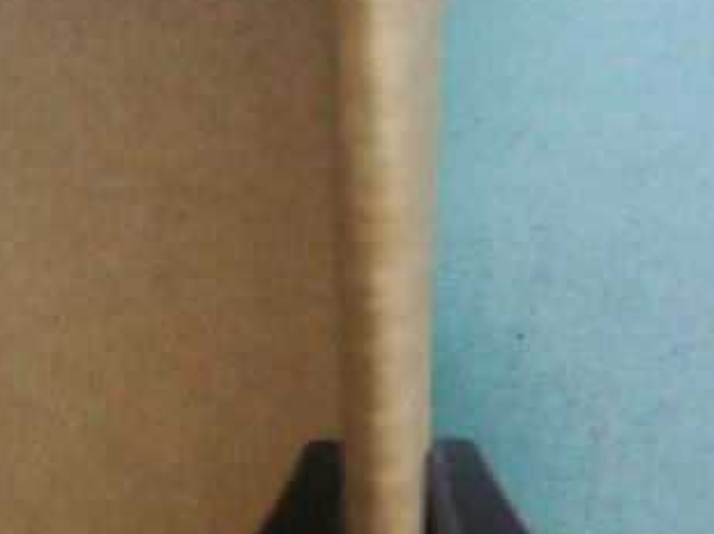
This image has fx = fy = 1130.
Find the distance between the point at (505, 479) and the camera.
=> From the lens, the point at (505, 479) is about 37.8 cm away.
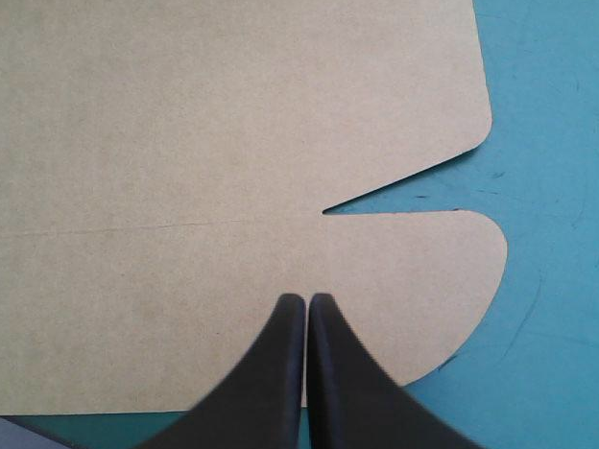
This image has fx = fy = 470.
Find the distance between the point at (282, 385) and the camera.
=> From the lens, the point at (282, 385) is about 7.9 cm away.
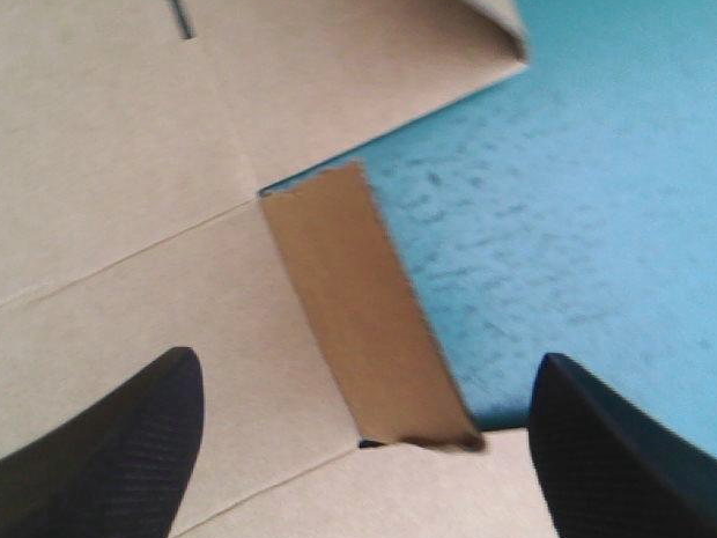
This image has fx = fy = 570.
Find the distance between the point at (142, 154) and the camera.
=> From the lens, the point at (142, 154) is about 20.3 cm away.
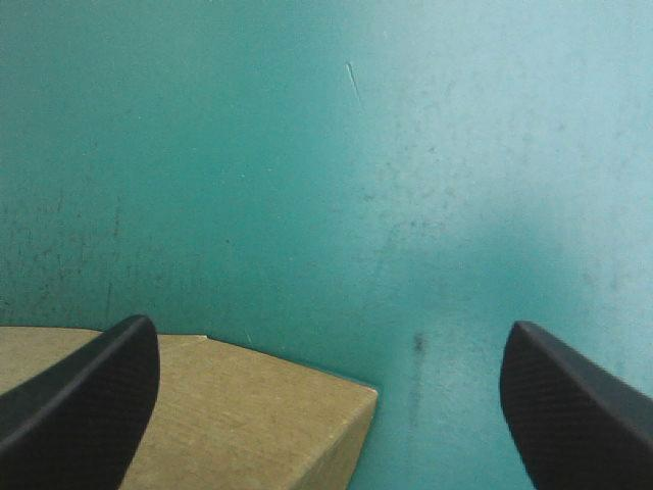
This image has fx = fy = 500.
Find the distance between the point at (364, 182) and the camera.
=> From the lens, the point at (364, 182) is about 26.0 cm away.
